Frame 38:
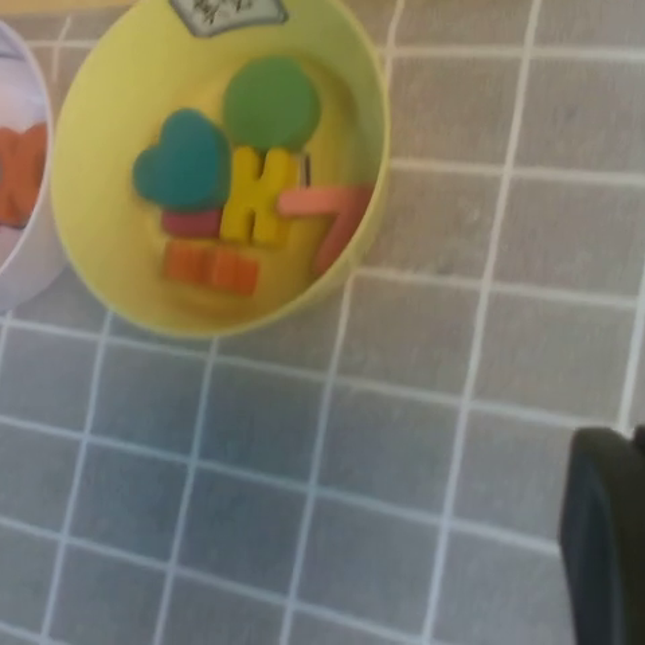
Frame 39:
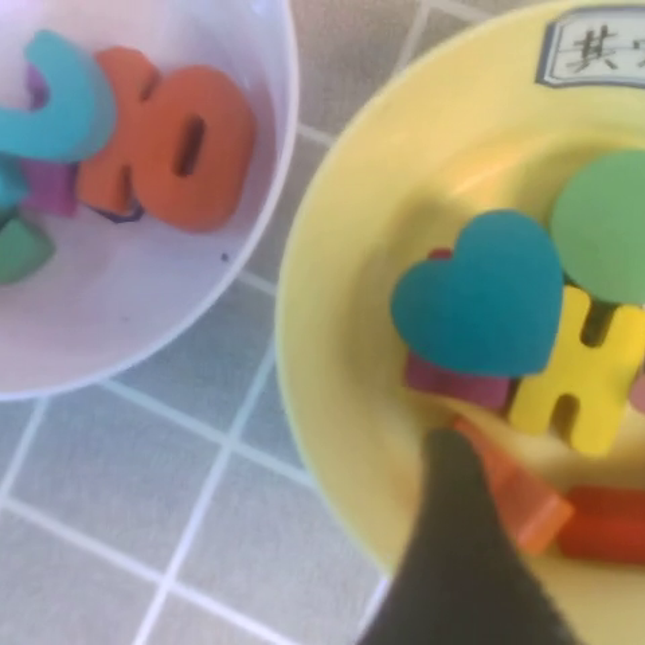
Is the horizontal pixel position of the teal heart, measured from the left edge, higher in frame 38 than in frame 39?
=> No.
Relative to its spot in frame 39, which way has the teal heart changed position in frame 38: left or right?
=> Left.
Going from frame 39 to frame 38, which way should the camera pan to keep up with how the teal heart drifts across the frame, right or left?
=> Left.
